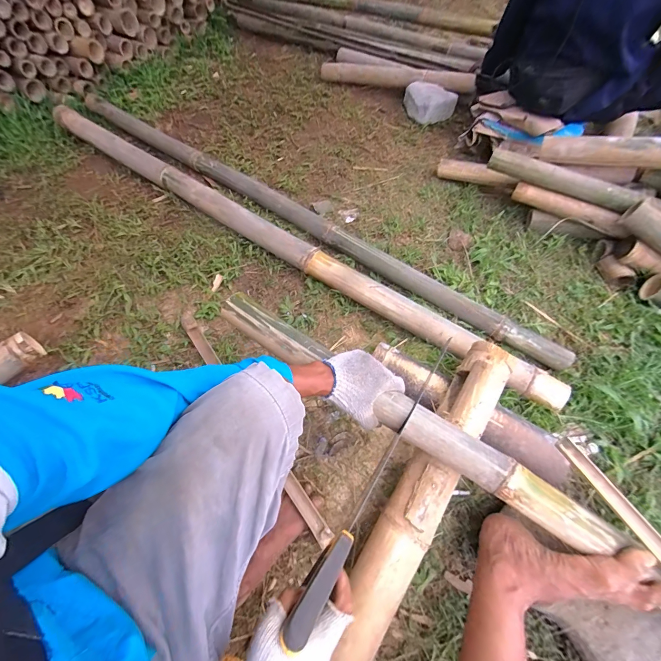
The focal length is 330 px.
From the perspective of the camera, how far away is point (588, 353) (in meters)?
0.864

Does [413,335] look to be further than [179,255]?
No

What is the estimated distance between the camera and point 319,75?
5.207 feet

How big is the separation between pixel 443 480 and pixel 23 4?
2103 millimetres

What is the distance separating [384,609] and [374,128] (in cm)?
157.5

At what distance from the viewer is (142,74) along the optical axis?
1.524m

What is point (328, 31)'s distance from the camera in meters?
1.724

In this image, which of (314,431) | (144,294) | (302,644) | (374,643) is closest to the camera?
(302,644)

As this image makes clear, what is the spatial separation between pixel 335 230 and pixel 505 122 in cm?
73.1

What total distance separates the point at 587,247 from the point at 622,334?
294 millimetres

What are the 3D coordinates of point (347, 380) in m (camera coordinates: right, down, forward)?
(0.027, 0.081, 0.539)

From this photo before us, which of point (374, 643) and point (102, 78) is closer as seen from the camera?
point (374, 643)

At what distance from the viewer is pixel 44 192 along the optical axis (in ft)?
3.754

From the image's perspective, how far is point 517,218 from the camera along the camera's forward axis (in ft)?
3.572

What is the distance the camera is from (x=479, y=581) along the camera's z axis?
20.10 inches

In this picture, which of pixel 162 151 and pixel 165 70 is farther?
pixel 165 70

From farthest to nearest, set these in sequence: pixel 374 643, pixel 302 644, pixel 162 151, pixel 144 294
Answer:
pixel 162 151, pixel 144 294, pixel 374 643, pixel 302 644

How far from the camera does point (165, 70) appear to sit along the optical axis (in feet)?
5.161

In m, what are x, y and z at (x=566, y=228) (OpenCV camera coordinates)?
(0.724, -0.314, 1.019)

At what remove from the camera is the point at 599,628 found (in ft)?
1.658

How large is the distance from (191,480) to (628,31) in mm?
1432

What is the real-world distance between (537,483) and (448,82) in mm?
1621

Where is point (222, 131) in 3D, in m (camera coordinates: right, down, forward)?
(-0.439, -0.810, 1.354)
